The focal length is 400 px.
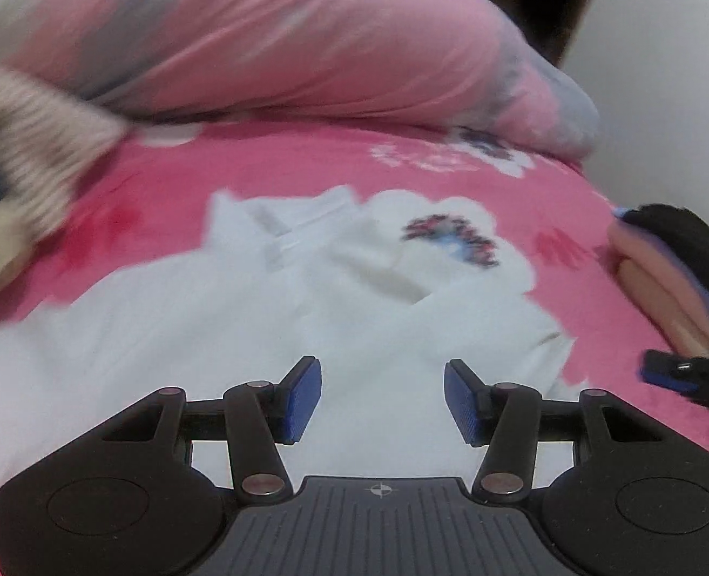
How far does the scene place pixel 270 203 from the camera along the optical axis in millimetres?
417

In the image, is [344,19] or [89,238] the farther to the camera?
[344,19]

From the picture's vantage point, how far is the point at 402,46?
498mm

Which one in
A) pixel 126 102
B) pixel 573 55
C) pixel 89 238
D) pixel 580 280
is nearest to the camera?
pixel 89 238

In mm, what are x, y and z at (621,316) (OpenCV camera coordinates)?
(363, 43, 468)

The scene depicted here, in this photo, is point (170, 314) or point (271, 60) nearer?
point (170, 314)

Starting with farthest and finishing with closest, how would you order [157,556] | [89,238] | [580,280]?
[580,280], [89,238], [157,556]

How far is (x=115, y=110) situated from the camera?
0.43 m

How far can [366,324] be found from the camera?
1.071ft

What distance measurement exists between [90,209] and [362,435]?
0.34 metres

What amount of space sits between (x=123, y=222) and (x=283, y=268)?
173mm

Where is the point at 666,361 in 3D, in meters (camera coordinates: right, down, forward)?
(0.231, 0.058, 0.234)

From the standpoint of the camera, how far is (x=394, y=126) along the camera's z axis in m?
0.66

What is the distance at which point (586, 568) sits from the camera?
39 millimetres

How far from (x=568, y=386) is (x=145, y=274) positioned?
14.88 inches

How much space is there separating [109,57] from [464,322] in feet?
1.60

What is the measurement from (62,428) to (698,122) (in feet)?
5.94

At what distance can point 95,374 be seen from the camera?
22.5cm

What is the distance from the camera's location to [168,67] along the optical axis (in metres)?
0.40

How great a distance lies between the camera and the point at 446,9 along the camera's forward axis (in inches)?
19.97

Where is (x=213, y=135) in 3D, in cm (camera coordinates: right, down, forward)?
(-19.4, -20.3, 50.0)

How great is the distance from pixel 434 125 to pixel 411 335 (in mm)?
509

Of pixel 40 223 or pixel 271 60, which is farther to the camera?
pixel 271 60
